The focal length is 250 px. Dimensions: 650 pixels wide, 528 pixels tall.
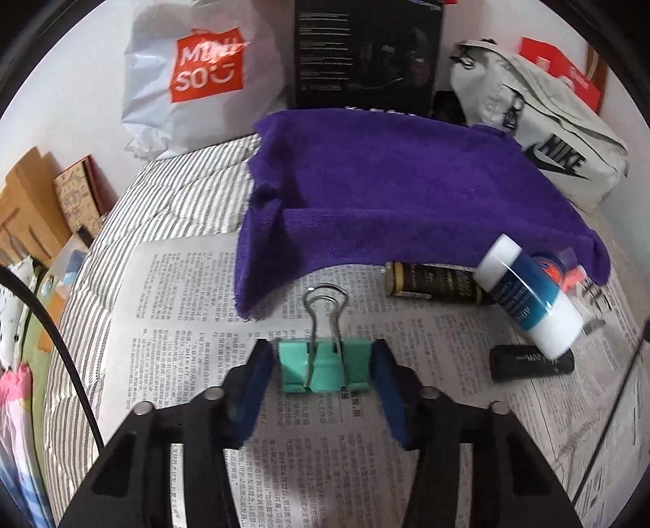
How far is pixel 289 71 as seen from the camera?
24.9cm

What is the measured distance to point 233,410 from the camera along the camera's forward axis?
68 millimetres

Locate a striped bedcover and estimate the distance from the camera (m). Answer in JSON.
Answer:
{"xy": [171, 195], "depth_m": 0.212}

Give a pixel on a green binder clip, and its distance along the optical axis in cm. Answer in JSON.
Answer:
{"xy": [324, 366], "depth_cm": 10.7}

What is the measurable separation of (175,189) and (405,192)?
0.228 m

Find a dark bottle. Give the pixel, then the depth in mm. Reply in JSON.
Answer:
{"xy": [435, 281], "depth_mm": 137}

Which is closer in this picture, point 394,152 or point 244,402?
point 244,402

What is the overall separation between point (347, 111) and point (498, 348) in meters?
0.283

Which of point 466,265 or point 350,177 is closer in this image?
point 466,265

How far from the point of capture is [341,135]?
0.829ft

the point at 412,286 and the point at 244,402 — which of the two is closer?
the point at 244,402

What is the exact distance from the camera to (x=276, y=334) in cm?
12.8

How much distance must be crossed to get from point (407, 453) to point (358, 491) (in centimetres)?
2.9

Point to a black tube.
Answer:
(530, 362)

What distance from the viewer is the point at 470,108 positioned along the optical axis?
0.921ft

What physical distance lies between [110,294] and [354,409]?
188 mm

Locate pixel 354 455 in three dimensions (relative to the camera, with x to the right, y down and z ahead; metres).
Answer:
(0.015, 0.077, 0.091)

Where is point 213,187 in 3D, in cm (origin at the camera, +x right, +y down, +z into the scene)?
(-10.4, -9.1, 21.3)

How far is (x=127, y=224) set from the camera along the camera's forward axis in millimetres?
189

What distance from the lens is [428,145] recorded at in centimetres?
25.8

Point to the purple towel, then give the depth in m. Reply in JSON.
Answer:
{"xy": [386, 195], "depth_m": 0.191}

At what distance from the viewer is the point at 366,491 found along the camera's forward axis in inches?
3.12

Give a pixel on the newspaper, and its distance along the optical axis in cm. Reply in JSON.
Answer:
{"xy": [195, 309], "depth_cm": 13.3}
